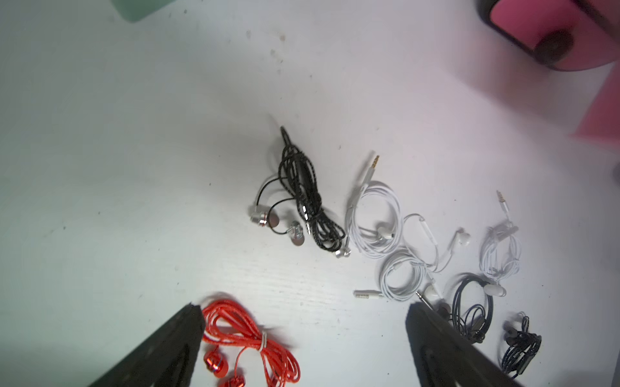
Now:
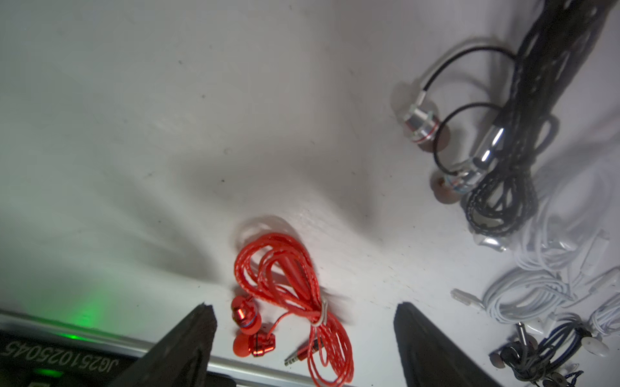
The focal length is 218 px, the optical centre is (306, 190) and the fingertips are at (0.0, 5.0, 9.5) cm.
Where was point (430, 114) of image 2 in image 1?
[260, 213]
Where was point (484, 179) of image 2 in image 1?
[309, 224]
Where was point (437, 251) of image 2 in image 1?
[322, 271]
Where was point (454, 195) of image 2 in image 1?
[298, 240]
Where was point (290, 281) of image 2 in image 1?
[235, 328]
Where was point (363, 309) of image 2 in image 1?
[299, 331]
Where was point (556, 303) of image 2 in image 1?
[423, 272]
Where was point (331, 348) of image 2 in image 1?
[277, 365]
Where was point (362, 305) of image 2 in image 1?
[296, 328]
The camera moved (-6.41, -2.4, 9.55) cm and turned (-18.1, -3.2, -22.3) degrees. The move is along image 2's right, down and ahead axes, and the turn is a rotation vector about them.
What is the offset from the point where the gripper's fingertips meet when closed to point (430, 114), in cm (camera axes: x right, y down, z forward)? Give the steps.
In image 1: (260, 213)
Lens distortion: small
With the camera's turn undone = (260, 213) rotated by (18.1, 3.2, 22.3) degrees = (279, 128)
Disparity in x = 279 - 430 = -151 px
Pixels from centre = 279 - 306 = -27 px
Depth = (focal length · move right - pixels from centre · move ahead) / disparity = (218 · (-6.41) - (-27) · 9.55) / (-151) = (-1397.38 - (-257.85)) / (-151) = -1139.53 / (-151) = 7.5 cm
Right of the camera = (x - centre x) · depth / focal length = (430 - 306) · 7.5 / 218 = 4.3 cm
Down from the camera = (y - centre y) · depth / focal length = (114 - 190) · 7.5 / 218 = -2.6 cm
Offset = (right, down, depth) - fingertips = (4.3, -2.6, 7.5) - (0.0, 5.0, 9.5) = (4.3, -7.6, -2.0) cm
Between the fingers? no
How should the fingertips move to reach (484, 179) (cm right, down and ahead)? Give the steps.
In image 1: (309, 224)
Lens distortion: small
With the camera's turn undone = (309, 224) rotated by (18.1, 3.2, 22.3) degrees = (321, 157)
Disparity in x = 321 - 484 = -163 px
Pixels from centre = 321 - 306 = 15 px
Depth = (focal length · move right - pixels from centre · move ahead) / disparity = (218 · (-6.41) - 15 · 9.55) / (-163) = (-1397.38 - 143.25) / (-163) = -1540.63 / (-163) = 9.5 cm
Right of the camera = (x - centre x) · depth / focal length = (484 - 306) · 9.5 / 218 = 7.8 cm
Down from the camera = (y - centre y) · depth / focal length = (179 - 190) · 9.5 / 218 = -0.5 cm
Offset = (right, down, depth) - fingertips = (7.8, -0.5, 9.5) - (0.0, 5.0, 9.5) = (7.8, -5.5, 0.0) cm
Between the fingers? no
